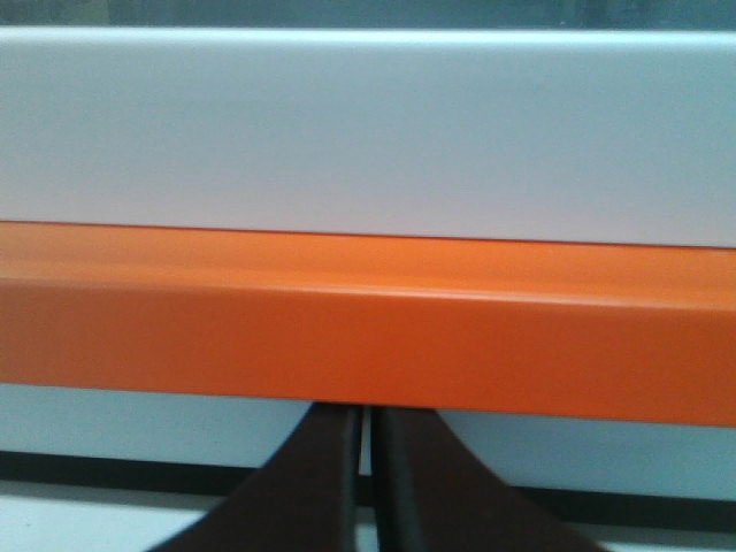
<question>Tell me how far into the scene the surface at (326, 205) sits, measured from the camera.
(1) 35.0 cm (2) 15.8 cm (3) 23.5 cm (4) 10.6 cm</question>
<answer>4</answer>
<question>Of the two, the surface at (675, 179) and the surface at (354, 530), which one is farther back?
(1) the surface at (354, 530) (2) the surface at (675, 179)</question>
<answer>2</answer>
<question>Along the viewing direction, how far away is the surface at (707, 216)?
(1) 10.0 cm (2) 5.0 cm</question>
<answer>1</answer>
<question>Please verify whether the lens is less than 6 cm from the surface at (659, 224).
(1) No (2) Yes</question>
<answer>1</answer>
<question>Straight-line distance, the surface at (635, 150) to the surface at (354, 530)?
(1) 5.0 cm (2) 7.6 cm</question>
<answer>2</answer>
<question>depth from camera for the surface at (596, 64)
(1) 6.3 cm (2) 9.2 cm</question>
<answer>2</answer>
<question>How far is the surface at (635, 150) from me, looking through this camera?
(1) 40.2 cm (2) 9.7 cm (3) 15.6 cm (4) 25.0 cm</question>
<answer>2</answer>
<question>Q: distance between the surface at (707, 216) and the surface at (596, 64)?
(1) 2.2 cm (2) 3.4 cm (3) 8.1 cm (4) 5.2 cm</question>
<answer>2</answer>
